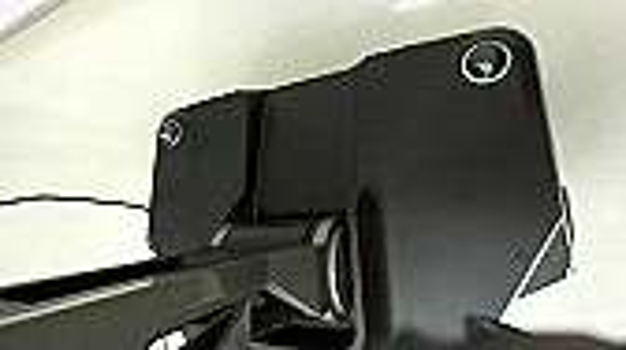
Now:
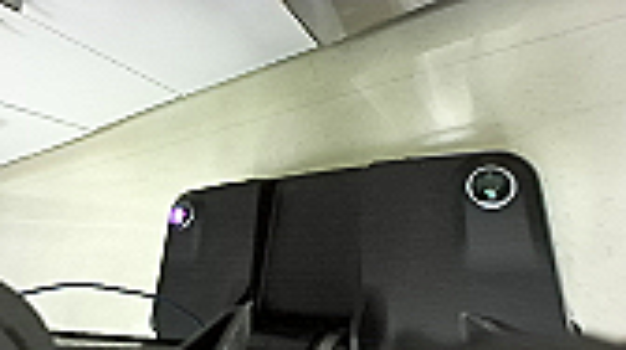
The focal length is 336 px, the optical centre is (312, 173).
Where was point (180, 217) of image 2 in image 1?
[169, 135]
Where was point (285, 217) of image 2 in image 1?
[276, 127]
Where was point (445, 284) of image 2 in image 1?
[440, 165]
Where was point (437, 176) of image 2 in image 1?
[432, 61]
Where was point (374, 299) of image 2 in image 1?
[370, 186]
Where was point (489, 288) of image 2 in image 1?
[484, 163]
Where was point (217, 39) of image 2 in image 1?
out of view
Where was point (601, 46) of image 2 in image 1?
out of view
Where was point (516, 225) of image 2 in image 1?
[511, 99]
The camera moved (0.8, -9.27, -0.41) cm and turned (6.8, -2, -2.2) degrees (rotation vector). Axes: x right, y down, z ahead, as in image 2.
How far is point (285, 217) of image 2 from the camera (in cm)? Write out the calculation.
Match in image 1: (276, 127)
Lens distortion: small
With the camera's turn undone = (276, 127) rotated by (-6.8, 2, 2.2) degrees = (289, 166)
Parallax in y = 166 - 217 = -51 px
Pixels from centre = 166 - 173 = -7 px
Depth = (focal length * move down - pixels from centre * move ahead) / parallax = (336 * (-9.27) - (-7) * (-0.41)) / (-51) = (-3114.72 - 2.87) / (-51) = -3117.59 / (-51) = 61.1 cm
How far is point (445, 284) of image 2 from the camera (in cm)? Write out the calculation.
Match in image 1: (440, 165)
Lens distortion: small
With the camera's turn undone = (440, 165) rotated by (-6.8, 2, 2.2) degrees = (454, 210)
Parallax in y = 210 - 284 = -74 px
Pixels from centre = 210 - 173 = 37 px
Depth = (focal length * move down - pixels from centre * move ahead) / parallax = (336 * (-9.27) - 37 * (-0.41)) / (-74) = (-3114.72 - (-15.17)) / (-74) = -3099.55 / (-74) = 41.9 cm
